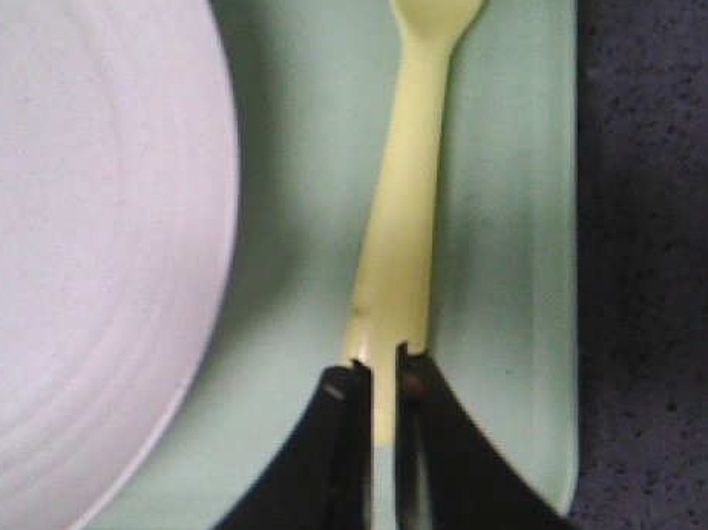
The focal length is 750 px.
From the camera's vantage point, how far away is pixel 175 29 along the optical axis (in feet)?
0.562

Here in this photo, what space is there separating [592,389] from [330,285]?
7.2 centimetres

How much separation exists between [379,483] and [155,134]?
0.107 metres

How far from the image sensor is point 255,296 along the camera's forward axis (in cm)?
20.0

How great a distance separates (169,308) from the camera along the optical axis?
7.42 inches

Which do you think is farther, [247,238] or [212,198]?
[247,238]

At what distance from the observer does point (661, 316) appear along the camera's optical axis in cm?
19.3

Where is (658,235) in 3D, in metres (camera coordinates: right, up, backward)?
(0.077, 0.008, -0.191)

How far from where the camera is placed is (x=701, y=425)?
194mm

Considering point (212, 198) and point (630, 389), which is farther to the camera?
point (630, 389)

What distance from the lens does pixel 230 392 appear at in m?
0.203

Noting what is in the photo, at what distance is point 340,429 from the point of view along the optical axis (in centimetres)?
9.2

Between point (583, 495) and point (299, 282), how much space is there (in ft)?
0.299

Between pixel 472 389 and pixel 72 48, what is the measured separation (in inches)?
5.34

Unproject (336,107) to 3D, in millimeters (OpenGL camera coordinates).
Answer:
(-5, 41, -193)

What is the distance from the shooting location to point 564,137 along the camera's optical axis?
0.591 ft

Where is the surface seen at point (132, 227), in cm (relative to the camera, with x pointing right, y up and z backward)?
(-5.8, 1.0, -19.7)

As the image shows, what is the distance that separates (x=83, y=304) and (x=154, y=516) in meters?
0.060

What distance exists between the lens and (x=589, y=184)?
191mm
